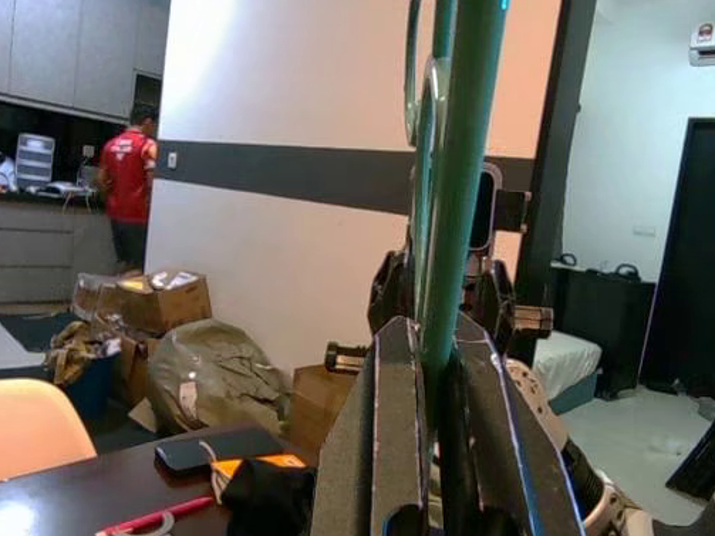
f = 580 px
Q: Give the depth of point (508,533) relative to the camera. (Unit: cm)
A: 6.6
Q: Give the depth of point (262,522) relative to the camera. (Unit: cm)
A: 61.3
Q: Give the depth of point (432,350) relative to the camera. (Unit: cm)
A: 8.7
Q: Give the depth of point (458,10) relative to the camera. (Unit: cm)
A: 6.4
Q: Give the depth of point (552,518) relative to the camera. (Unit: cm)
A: 6.5
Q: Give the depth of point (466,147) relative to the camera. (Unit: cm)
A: 6.9
